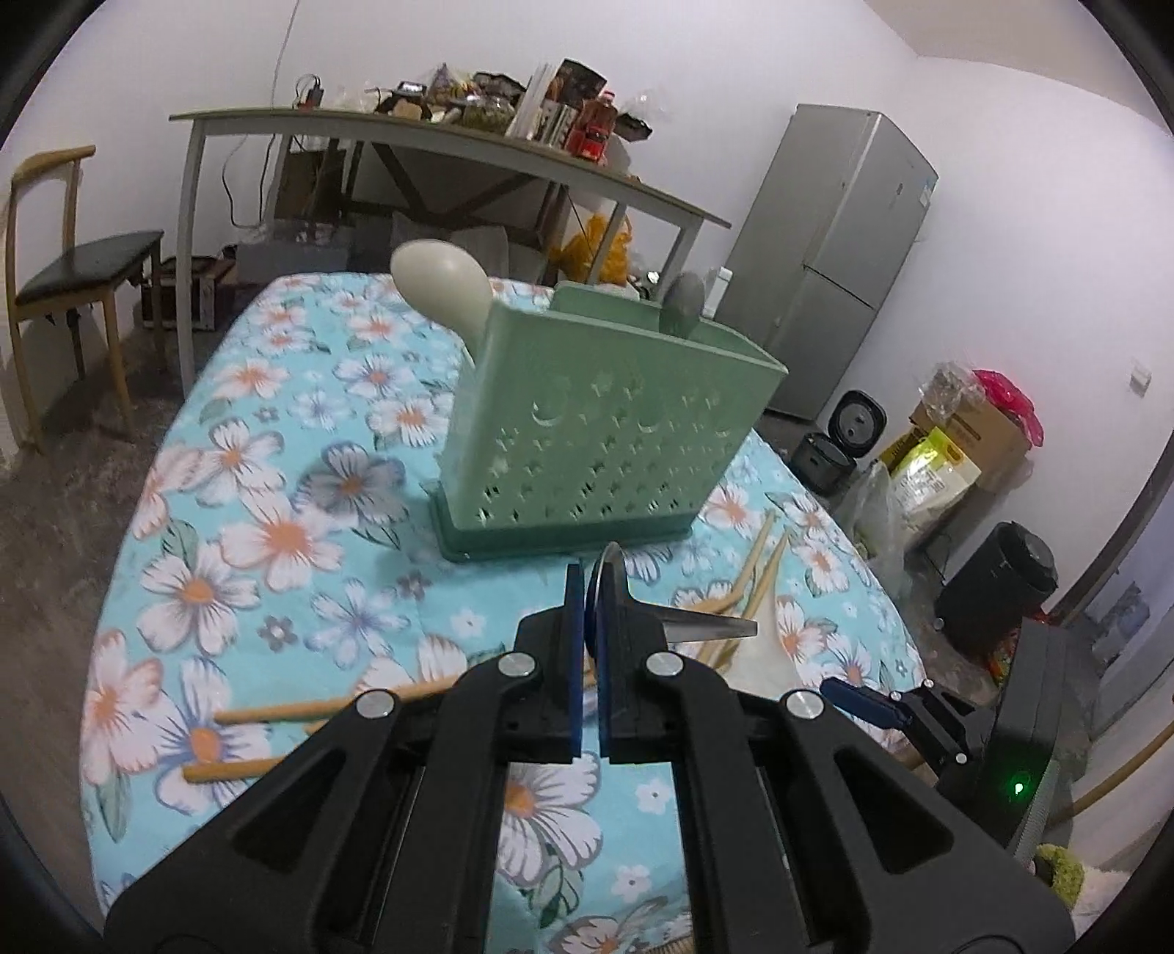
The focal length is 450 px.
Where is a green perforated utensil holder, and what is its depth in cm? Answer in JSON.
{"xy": [602, 434], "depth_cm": 22.3}
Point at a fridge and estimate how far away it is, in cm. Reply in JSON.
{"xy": [837, 257], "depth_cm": 164.2}
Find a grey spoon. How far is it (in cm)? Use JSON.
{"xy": [684, 301], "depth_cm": 23.9}
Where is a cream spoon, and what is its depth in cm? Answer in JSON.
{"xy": [441, 283], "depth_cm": 18.9}
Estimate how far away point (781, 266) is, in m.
1.822
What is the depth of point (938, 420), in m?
1.353
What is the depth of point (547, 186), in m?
1.586
